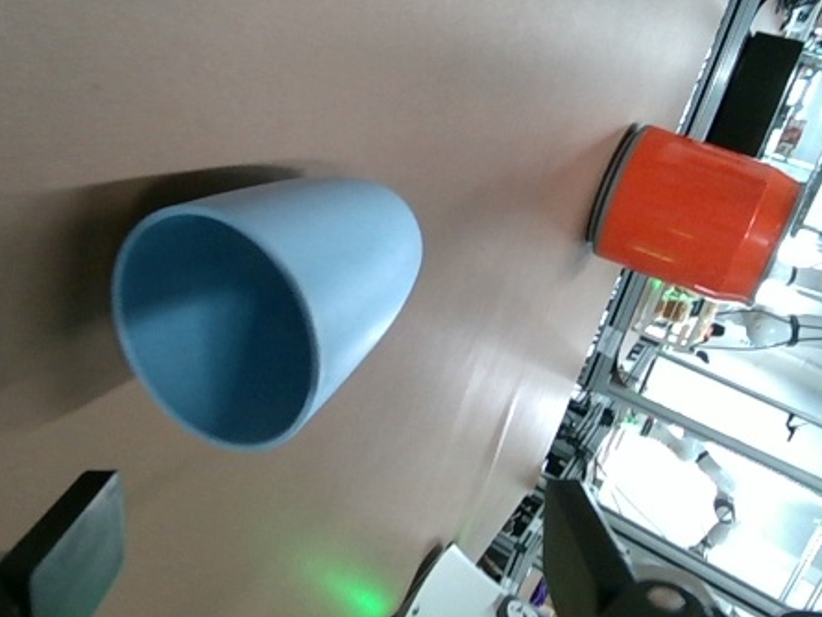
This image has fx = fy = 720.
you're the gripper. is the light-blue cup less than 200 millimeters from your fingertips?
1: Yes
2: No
1: Yes
